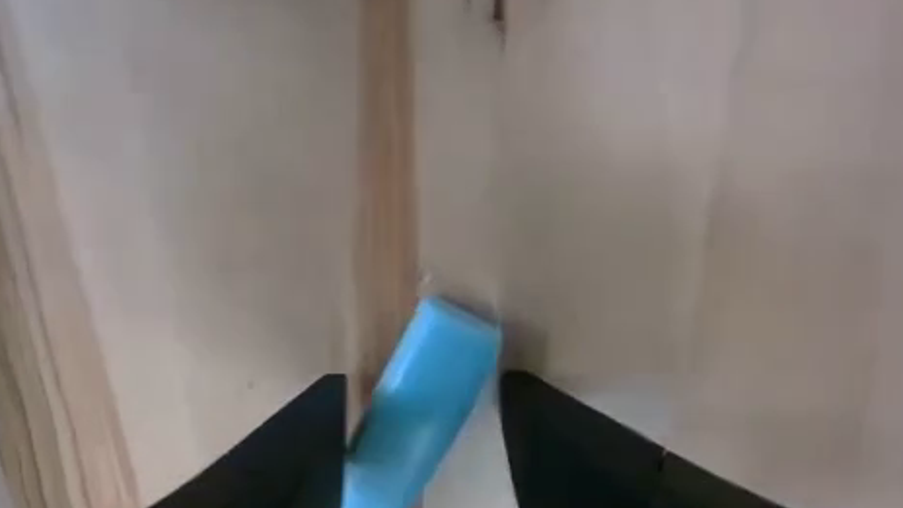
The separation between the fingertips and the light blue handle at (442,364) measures 1.8 centimeters.
